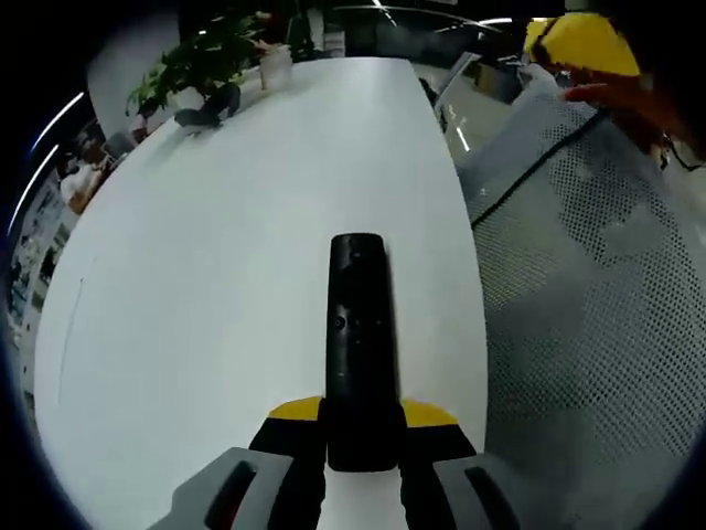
Prompt: Estimate the camera's range to the point at (287, 396). No need to be exact. Spell it out.
Response: thirteen centimetres

Prompt: Guess how far the point at (202, 335) is from the lens. No need to be exact. Spell it out.
Response: fourteen centimetres

Prompt: Can you estimate how far the point at (394, 268) is from the point at (265, 99)? No need to be exact. Spell it out.
Response: fifty-five centimetres

Prompt: Compute the depth of the point at (265, 406) in camera coordinates. No need to be exact. Spell it out.
Response: twelve centimetres

Prompt: The point at (265, 99) — depth? No need to be exact. Spell it out.
Response: thirty-nine centimetres

Prompt: Tell me the distance between the camera and the point at (394, 268). No need to be exact. Spell it out.
Response: seventeen centimetres

